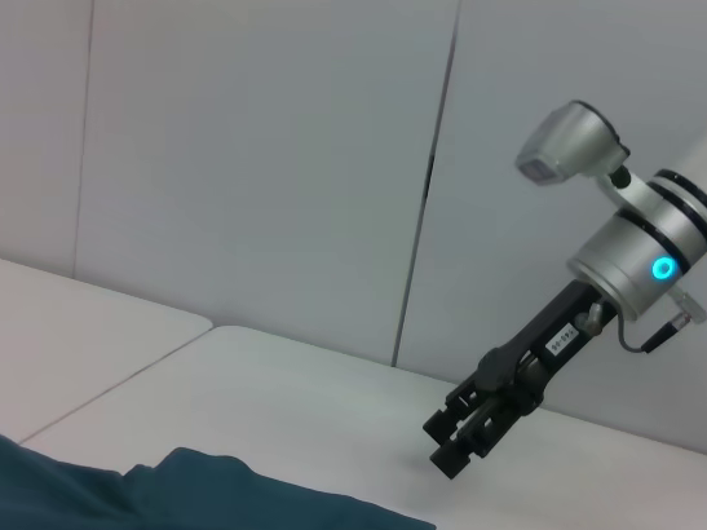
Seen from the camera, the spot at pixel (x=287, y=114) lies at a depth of 32 in.
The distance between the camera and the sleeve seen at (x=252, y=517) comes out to 20 in.
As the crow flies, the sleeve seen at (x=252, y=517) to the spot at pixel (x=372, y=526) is 3 in.
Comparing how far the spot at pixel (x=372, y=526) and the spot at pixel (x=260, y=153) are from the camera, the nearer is the spot at pixel (x=372, y=526).
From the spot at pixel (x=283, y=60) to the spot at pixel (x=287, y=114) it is 2 in.
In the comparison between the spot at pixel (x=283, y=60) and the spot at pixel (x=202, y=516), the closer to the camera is the spot at pixel (x=202, y=516).
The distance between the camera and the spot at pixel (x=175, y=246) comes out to 34 in.
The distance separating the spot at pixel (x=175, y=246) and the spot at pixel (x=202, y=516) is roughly 17 in.
